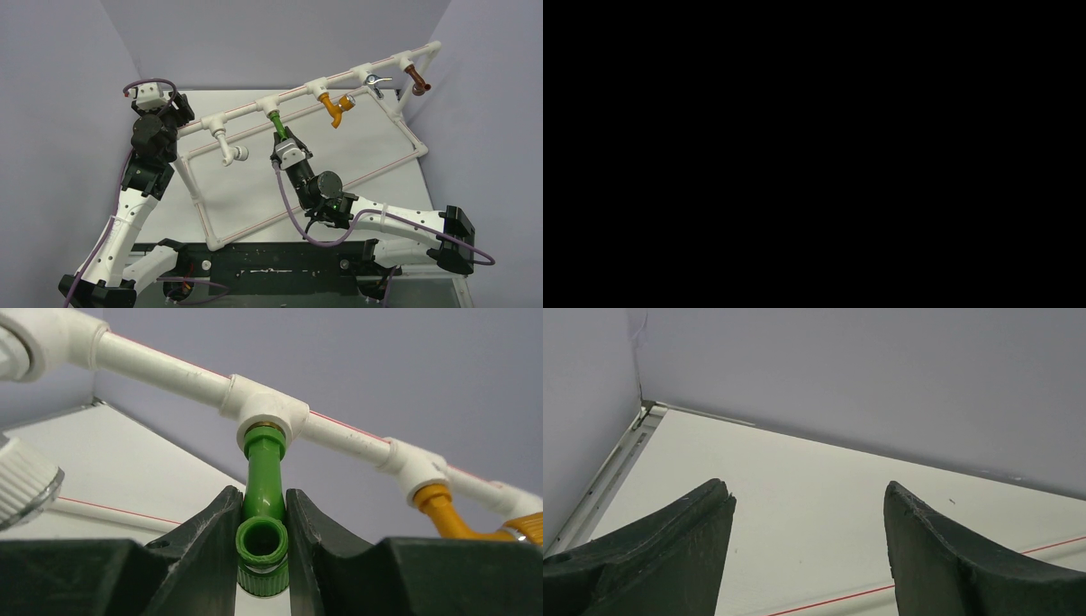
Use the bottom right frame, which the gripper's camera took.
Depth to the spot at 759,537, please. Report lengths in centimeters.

~56.8 centimeters

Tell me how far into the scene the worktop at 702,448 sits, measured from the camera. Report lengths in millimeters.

~657 millimeters

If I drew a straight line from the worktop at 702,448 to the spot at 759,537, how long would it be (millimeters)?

~193 millimeters

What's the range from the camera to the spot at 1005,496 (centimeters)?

~69.9 centimeters

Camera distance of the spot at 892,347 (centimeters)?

~56.8 centimeters

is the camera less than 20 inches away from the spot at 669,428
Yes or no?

No

